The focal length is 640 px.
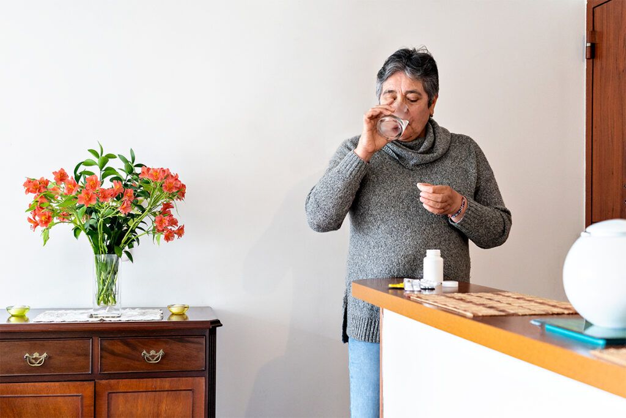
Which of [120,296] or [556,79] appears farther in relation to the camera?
[556,79]

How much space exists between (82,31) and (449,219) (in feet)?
5.09

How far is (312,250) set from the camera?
253 centimetres

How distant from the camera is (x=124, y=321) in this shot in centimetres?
201

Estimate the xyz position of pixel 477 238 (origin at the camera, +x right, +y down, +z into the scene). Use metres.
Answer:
(0.44, 0.08, 1.71)

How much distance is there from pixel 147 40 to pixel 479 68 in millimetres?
1347

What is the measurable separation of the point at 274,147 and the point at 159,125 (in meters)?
0.44

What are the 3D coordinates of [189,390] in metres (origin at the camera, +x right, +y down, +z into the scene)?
(-0.39, 0.57, 2.04)

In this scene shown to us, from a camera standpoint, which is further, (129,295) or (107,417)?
(129,295)

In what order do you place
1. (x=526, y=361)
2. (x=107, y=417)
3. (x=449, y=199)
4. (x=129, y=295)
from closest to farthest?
(x=526, y=361) → (x=449, y=199) → (x=107, y=417) → (x=129, y=295)

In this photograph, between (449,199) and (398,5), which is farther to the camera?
(398,5)

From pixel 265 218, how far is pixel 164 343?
2.18 feet

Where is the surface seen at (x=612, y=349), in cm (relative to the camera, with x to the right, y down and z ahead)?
(34, 16, 74)

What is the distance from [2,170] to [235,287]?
0.94 meters

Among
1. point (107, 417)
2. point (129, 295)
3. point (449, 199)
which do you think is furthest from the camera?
point (129, 295)

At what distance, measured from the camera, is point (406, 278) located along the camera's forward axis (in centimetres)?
155

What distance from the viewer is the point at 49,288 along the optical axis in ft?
7.64

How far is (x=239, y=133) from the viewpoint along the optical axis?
2.48m

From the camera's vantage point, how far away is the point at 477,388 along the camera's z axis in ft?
3.43

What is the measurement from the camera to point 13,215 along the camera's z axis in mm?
2318

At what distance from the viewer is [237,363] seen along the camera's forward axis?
2463mm

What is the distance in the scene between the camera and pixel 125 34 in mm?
2412

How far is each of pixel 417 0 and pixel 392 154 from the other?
1162mm
